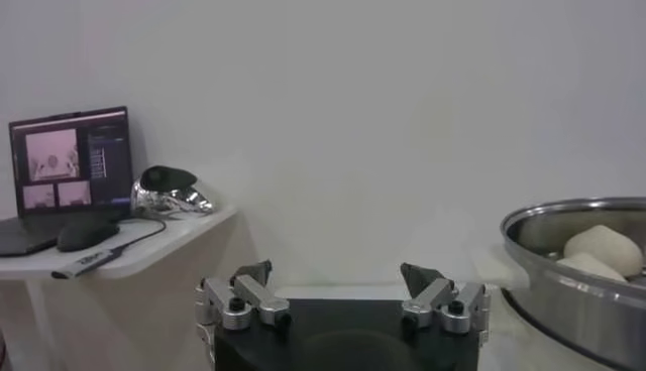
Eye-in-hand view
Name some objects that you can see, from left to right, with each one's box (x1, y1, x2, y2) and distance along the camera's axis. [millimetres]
1. black laptop: [0, 107, 132, 256]; 814 mm
2. black computer mouse: [57, 218, 119, 252]; 558 mm
3. silver foil object: [131, 179, 218, 220]; 707 mm
4. metal steamer pot: [501, 198, 646, 370]; 255 mm
5. white steamed bun: [557, 253, 626, 282]; 348 mm
6. white steamed bun: [564, 225, 643, 277]; 391 mm

